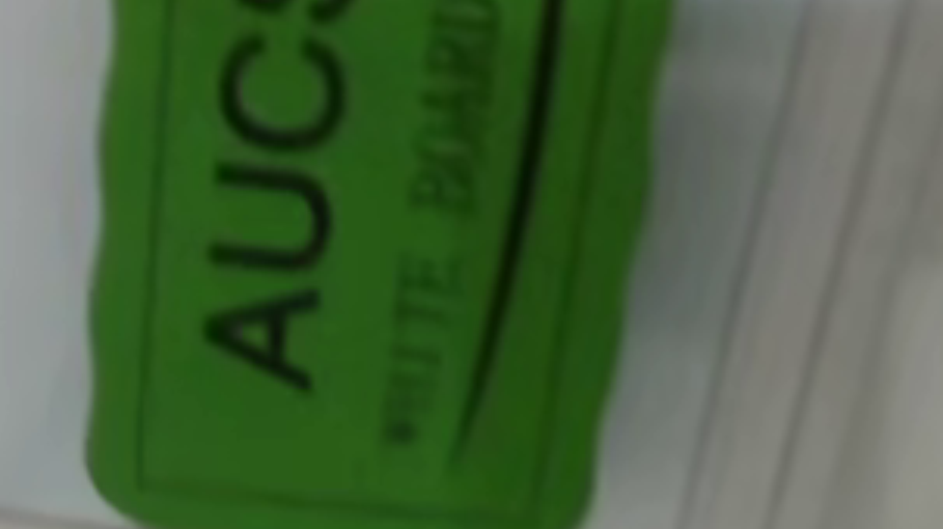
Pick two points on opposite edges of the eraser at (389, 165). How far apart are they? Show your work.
Physical size ≈ 5.8 cm
Opposite edges: (99, 149), (649, 181)
Size in pixels = √((649 - 99)² + (181 - 149)²) = 551 px
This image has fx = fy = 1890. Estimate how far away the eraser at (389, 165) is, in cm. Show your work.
Distance = focal length · physical size / size in pixels = 1890 · 5.8 / 551 = 19.9 cm
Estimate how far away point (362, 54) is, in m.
0.196
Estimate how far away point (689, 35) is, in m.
0.231
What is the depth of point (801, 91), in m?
0.233
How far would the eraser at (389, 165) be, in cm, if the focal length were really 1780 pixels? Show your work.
Distance = focal length · physical size / size in pixels = 1780 · 5.8 / 551 = 18.7 cm
